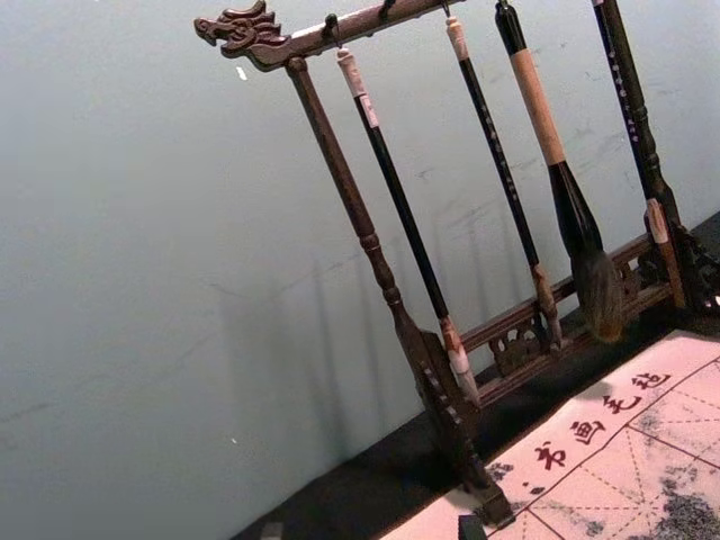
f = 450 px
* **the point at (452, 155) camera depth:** 40.4 cm
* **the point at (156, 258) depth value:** 34.0 cm
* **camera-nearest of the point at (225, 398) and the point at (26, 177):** The point at (26, 177)
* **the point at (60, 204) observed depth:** 31.1 cm
